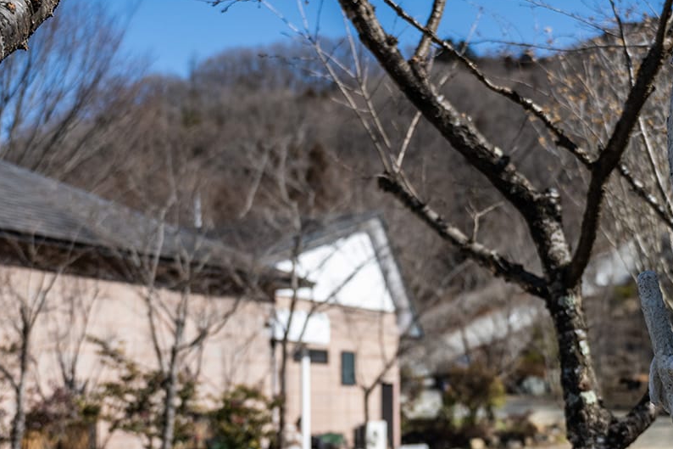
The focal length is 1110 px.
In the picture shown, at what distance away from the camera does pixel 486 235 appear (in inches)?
1170

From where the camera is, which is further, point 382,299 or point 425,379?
point 425,379

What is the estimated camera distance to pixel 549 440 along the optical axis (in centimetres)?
3004

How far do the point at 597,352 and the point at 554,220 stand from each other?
93.8ft

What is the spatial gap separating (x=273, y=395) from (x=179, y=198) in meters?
5.02

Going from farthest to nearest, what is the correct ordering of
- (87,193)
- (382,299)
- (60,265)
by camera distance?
(382,299) → (87,193) → (60,265)

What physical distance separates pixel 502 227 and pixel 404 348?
14.8 ft

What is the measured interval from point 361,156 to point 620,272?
11551 mm

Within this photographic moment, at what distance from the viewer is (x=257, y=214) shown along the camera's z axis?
1071 inches

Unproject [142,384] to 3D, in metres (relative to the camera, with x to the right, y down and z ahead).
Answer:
(-3.53, 2.93, 20.39)

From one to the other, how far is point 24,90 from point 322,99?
9.38 meters

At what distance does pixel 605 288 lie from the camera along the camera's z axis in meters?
32.0

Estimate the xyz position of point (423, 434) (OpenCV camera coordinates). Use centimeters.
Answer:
(237, 570, 3010)

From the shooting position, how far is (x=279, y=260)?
78.0 ft

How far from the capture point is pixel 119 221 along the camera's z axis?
71.1ft

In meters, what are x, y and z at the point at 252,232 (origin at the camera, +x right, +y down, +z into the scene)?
(-1.96, 0.20, 26.07)

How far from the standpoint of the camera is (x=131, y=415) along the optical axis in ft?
64.0

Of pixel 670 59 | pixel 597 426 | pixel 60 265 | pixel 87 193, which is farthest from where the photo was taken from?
pixel 87 193

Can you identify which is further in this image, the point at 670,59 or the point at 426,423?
the point at 426,423

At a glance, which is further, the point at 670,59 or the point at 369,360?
the point at 369,360

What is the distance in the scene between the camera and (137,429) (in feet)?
63.6

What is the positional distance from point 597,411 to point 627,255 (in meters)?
4.78

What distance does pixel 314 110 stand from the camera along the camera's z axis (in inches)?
1302
